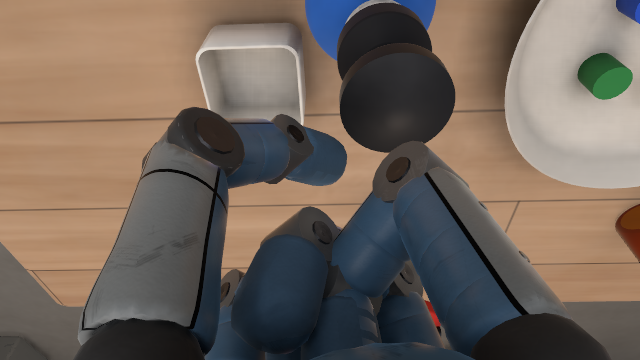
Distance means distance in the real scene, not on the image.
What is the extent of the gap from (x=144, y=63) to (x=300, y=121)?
0.473 ft

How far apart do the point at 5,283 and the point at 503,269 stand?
2.506 metres

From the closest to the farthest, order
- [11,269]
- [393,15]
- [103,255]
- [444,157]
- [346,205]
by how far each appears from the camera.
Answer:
[393,15], [444,157], [346,205], [103,255], [11,269]

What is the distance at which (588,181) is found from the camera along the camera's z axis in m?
0.358

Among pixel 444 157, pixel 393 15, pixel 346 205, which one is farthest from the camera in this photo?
pixel 346 205

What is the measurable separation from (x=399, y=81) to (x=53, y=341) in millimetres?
2941

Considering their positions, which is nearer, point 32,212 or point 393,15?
point 393,15

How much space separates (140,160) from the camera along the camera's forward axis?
400 millimetres

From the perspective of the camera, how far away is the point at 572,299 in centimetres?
56.9

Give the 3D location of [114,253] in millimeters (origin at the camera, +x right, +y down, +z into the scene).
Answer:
(-29, 10, 54)

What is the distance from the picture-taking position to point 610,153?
1.194ft

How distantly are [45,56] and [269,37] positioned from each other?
0.661 feet

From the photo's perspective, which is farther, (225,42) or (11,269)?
(11,269)

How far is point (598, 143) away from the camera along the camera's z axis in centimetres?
36.1

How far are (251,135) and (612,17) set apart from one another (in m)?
0.336

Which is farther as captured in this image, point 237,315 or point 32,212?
point 32,212

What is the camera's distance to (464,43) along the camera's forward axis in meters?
0.315

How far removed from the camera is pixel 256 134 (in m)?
0.085

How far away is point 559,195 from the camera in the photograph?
428mm

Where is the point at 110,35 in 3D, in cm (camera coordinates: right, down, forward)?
(-17.0, -11.7, 31.3)

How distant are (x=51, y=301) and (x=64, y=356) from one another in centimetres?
70.3

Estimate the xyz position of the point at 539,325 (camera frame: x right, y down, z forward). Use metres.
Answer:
(0.025, 0.017, 0.044)

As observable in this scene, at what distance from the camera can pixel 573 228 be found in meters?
0.464
